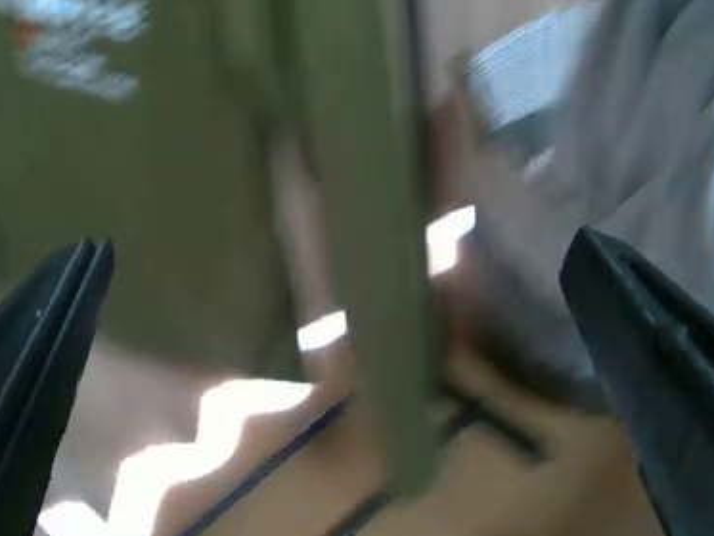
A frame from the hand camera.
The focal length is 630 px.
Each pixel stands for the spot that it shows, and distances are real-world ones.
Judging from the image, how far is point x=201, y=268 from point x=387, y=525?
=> 58.5 cm
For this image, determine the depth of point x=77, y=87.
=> 36.9 cm
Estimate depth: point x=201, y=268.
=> 45.4 cm
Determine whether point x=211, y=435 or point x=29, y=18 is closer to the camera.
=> point x=29, y=18
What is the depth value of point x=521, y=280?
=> 80.4 cm
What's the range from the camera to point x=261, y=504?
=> 89.7 cm
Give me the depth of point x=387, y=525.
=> 88.4 cm
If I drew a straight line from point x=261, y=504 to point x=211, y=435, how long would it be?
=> 14.6 cm
